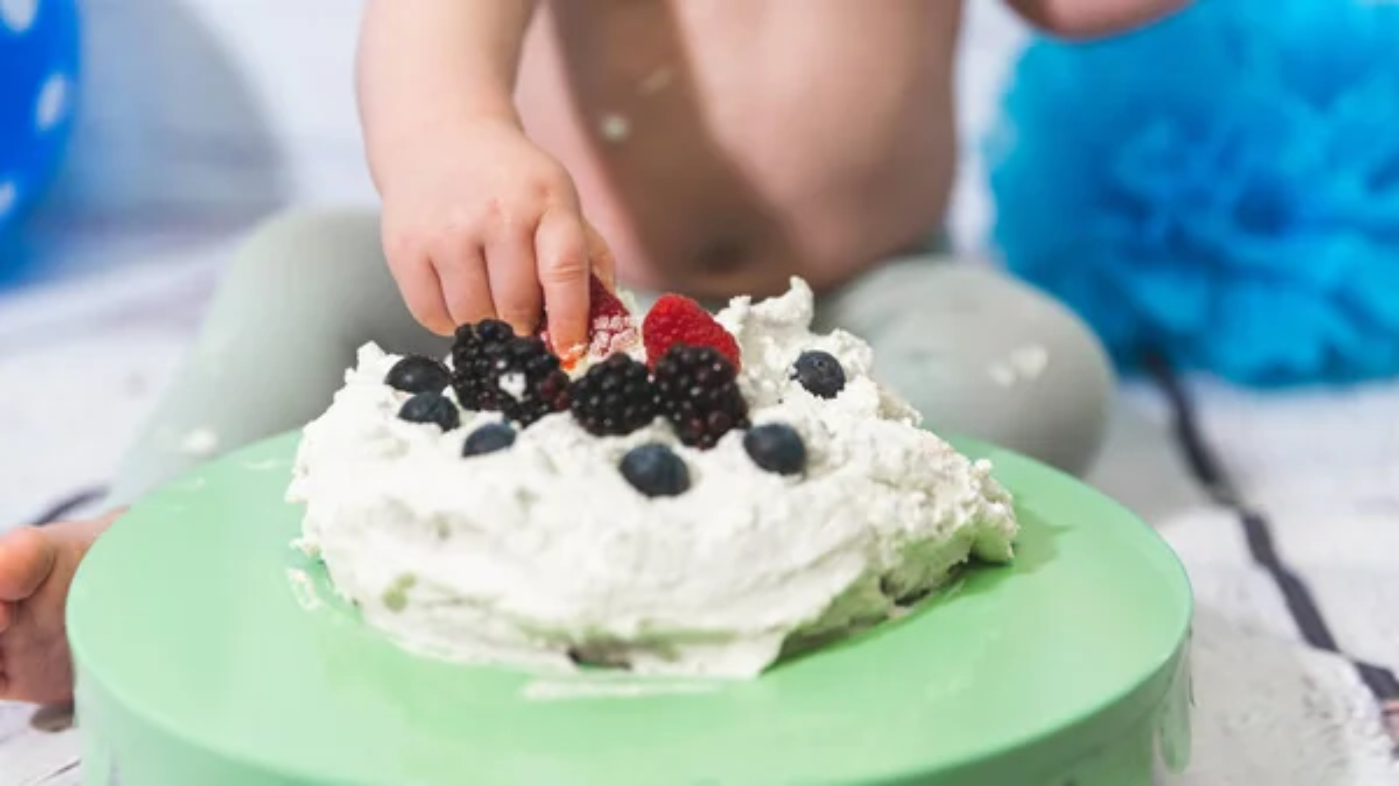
Operator: Relative to the camera, is the gray pants at [350, 304] nearer than the point at [502, 367]? Reply YES or NO.
Robot: NO.
Operator: Which has the lower depth value, the point at [835, 3] or the point at [388, 420]? Reply in plain English.
Robot: The point at [388, 420] is in front.
Operator: Estimate the distance between the camera and the cake at [637, 490]. Reply in plain English.
Robot: Looks like 53.9 centimetres.
Operator: What depth would a depth sensor at the camera report for the point at [26, 584]? Reply in plain English.
Robot: I'd say 62.0 centimetres.
Operator: Straight-line distance, the cake at [637, 490] to the gray pants at [350, 304]? Reply in plain English.
Robot: Straight line: 25.1 centimetres.
Operator: Length of the straight line joining the point at [388, 420] and the point at [26, 584]? Reply in plain English.
Robot: It comes to 11.3 centimetres.
